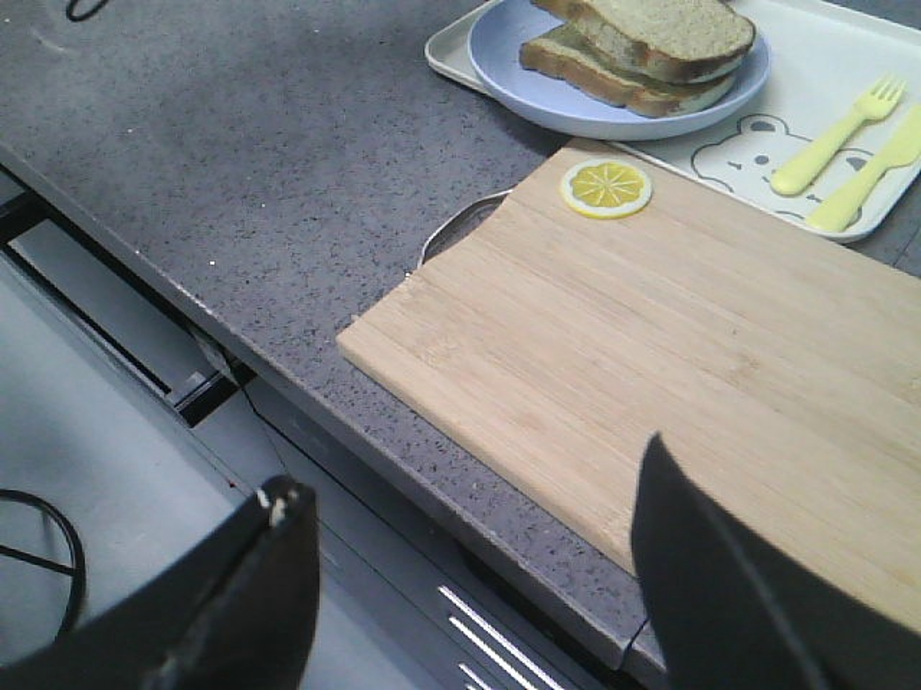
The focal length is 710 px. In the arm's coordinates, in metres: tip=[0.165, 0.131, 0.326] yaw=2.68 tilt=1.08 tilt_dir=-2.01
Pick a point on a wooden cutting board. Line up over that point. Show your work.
Wooden cutting board: pixel (564, 337)
Spot straight below the gripper: below the picture
Gap right in the picture ≈ 0.045 m
Gap up in the picture ≈ 0.201 m
Picture right, in the arm's axes = (cos(yaw), sin(yaw)) = (cos(2.68), sin(2.68)) = (-0.895, 0.445)
Picture up, in the arm's axes = (-sin(yaw), cos(yaw)) = (-0.445, -0.895)
Move = gap right * picture right + gap up * picture up = 0.045 * (-0.895, 0.445) + 0.201 * (-0.445, -0.895) = (-0.130, -0.160) m
Goal = tip + move = (0.165, 0.131) + (-0.130, -0.160) = (0.035, -0.029) m
Distance to move = sqrt((-0.130)^2 + (-0.160)^2) = 0.206 m
Lined up before the move (within 0.02 m)? 0.206 >= 0.02, so no
